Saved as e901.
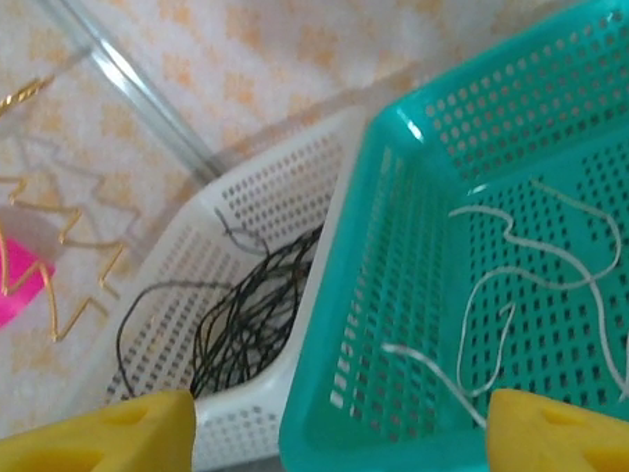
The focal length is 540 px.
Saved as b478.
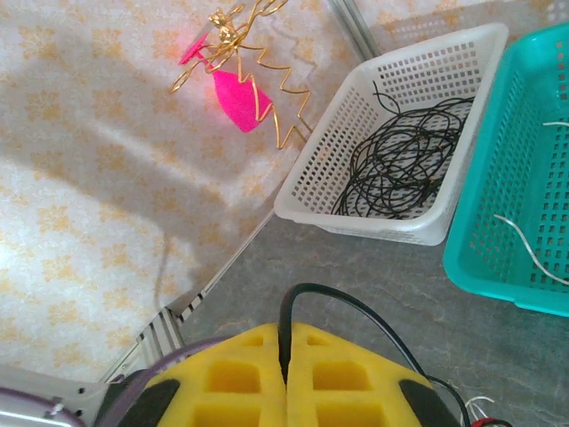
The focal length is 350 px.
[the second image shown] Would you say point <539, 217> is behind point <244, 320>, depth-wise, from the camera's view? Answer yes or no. no
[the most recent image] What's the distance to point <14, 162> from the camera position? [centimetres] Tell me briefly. That's 54.7 cm.
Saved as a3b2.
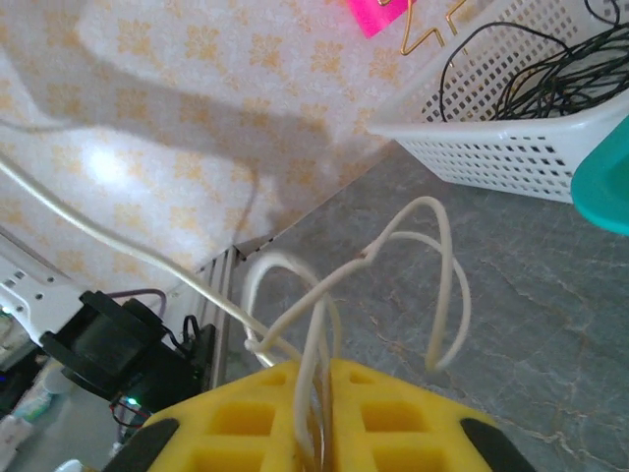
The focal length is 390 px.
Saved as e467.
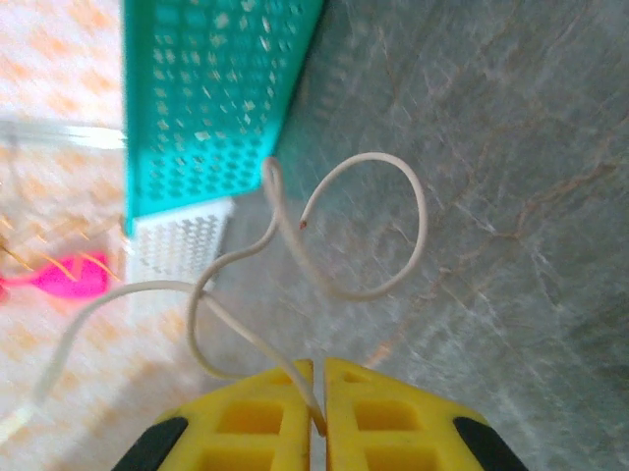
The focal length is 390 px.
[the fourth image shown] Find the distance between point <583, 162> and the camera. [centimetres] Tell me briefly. That's 9.6 cm.
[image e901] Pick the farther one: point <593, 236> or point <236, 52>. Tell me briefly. Point <236, 52> is the more distant one.
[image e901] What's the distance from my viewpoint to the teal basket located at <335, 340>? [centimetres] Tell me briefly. I'd say 29.6 cm.
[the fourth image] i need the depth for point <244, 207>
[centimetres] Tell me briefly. About 38.2 cm from the camera.
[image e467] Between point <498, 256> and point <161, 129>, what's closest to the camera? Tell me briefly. Point <498, 256> is nearer the lens.
